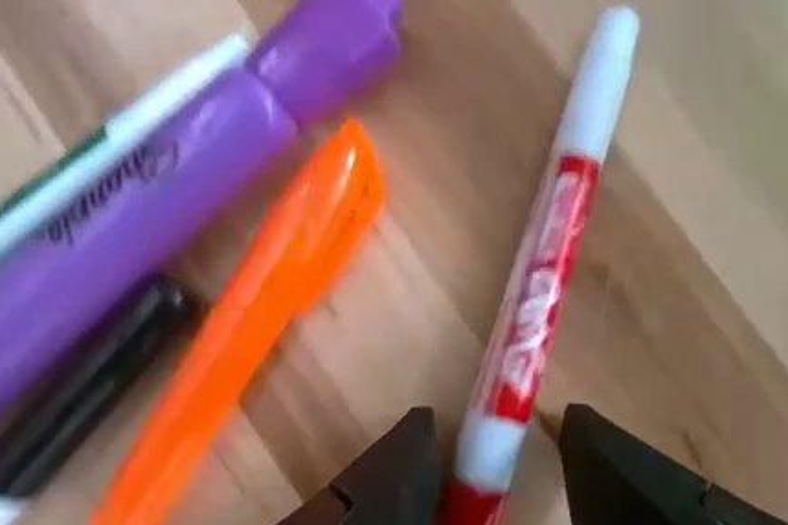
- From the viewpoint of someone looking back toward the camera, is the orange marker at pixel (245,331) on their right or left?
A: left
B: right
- B: right
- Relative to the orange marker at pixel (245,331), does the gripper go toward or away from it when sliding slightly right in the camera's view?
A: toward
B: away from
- B: away from
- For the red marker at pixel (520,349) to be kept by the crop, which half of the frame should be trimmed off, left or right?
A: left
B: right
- A: left
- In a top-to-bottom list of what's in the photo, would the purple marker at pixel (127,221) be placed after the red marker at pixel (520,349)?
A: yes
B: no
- B: no
